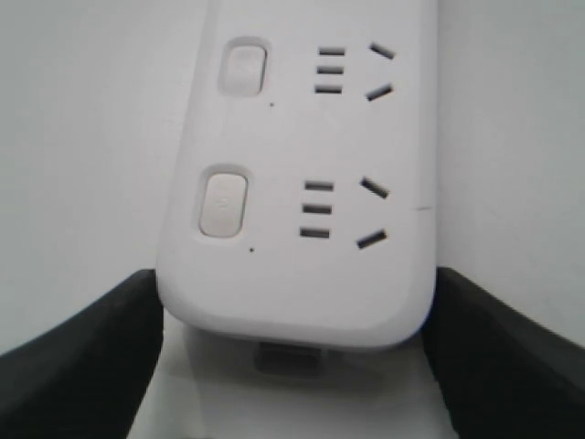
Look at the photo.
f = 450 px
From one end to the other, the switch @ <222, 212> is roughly 1.7 centimetres.
